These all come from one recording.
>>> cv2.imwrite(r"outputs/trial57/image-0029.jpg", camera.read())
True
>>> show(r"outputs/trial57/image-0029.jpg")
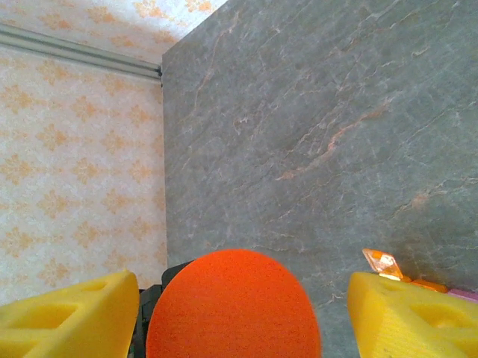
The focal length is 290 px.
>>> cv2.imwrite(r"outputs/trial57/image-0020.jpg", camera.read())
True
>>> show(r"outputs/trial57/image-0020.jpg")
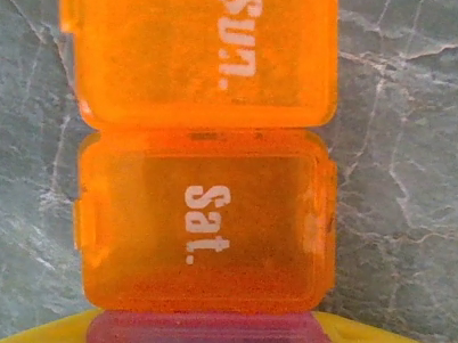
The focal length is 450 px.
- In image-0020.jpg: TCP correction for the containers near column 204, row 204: left by 0.1 inches, then up by 1.5 inches
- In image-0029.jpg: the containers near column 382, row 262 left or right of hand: right
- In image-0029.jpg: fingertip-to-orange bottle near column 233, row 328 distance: 0.6 inches
